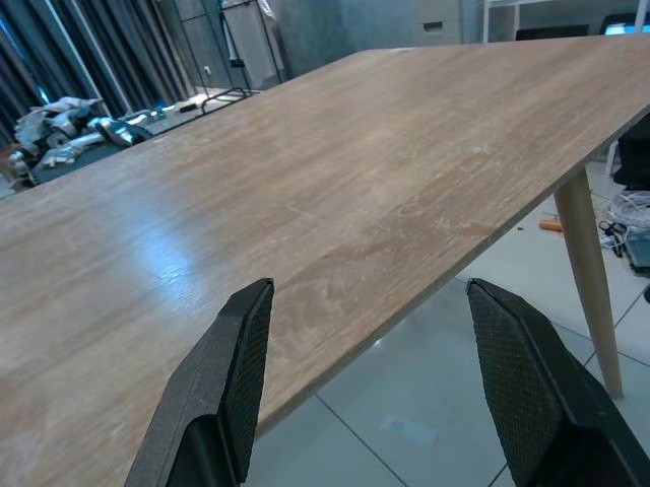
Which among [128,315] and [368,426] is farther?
[368,426]

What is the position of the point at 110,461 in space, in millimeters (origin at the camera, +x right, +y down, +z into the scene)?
(-104, 109, 199)

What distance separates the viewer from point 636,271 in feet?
3.128

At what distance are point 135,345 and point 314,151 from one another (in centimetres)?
29.7

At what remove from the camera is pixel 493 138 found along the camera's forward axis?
37.6 centimetres

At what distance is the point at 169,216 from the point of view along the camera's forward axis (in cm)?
43.3

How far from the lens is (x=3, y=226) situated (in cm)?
56.7

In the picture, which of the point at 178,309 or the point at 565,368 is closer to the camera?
the point at 565,368

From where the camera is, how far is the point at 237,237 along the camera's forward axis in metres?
0.353

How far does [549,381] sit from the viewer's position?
7.0cm

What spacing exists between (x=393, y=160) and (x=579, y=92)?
0.674 feet

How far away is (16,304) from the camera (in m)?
0.357

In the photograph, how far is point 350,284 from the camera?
0.860 feet

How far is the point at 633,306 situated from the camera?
0.880m

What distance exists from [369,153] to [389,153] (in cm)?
2.5

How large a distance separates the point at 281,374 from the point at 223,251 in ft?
0.508

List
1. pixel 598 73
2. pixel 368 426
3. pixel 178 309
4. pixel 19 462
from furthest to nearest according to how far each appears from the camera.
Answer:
pixel 368 426 → pixel 598 73 → pixel 178 309 → pixel 19 462

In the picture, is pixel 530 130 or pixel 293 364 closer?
pixel 293 364

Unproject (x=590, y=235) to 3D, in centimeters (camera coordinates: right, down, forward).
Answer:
(36.4, -0.4, 55.7)

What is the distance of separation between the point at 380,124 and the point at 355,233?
0.764ft

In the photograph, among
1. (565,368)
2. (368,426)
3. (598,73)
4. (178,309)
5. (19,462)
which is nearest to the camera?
(565,368)

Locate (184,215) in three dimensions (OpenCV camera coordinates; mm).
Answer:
(-145, -24, 425)

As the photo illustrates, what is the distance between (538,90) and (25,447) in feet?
1.752
